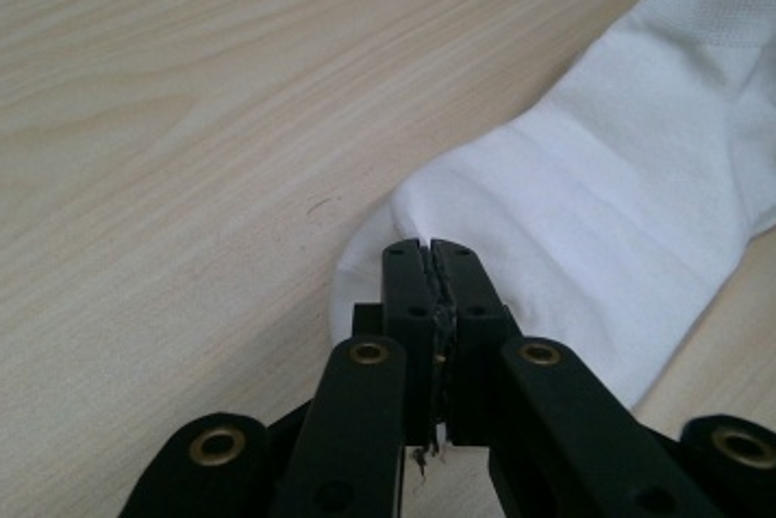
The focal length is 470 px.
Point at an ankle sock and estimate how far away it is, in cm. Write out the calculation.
Position in the image: (609, 199)
Edge pixels: (510, 123), (716, 290)
Apparent span = sqrt((716 - 510)^2 + (290 - 123)^2) = 265 px
Physical span: about 8.7 cm
Distance from the camera = focal length * physical span / apparent span = 470 * 8.7 / 265 = 15.4 cm
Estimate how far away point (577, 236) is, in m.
0.147
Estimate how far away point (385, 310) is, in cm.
8.3
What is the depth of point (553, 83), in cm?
18.9
